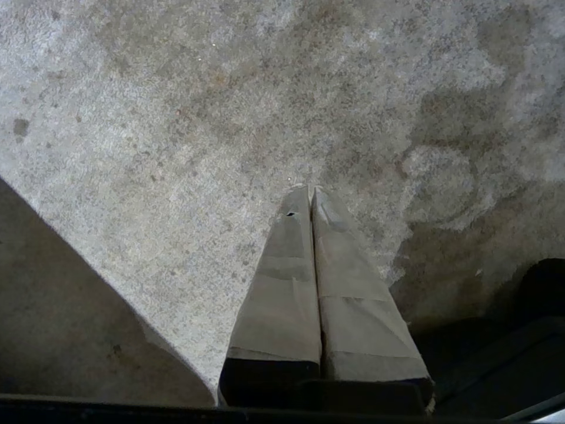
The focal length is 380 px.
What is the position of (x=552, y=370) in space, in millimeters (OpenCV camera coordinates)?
(198, 116, 283)

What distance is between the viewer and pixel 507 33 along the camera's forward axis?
42.1 centimetres

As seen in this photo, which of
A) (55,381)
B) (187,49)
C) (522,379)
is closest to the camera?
(522,379)

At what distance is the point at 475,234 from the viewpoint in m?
0.49

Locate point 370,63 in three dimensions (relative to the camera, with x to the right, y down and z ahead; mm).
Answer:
(98, -166, 432)

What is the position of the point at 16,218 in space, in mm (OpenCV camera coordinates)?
(-354, 8, 496)

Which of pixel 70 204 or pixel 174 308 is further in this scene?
pixel 174 308

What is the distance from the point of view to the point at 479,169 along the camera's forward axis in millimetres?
467

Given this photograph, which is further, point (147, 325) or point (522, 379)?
point (147, 325)

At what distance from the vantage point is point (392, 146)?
0.46 meters

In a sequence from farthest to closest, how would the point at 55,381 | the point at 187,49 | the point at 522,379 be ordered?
the point at 55,381, the point at 187,49, the point at 522,379

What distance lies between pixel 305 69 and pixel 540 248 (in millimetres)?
375

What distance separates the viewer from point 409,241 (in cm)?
49.7

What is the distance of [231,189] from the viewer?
477 mm

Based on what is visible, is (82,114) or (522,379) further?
(82,114)

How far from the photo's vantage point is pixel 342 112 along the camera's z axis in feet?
1.47

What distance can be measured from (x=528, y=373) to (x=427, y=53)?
1.076ft

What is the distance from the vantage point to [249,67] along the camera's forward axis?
1.426 feet

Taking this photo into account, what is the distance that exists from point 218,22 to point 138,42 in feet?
0.31

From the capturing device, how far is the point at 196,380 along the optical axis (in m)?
0.56

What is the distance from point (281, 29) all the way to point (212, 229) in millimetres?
251

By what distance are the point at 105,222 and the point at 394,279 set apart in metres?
0.39

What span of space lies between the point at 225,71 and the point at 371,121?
0.585 feet
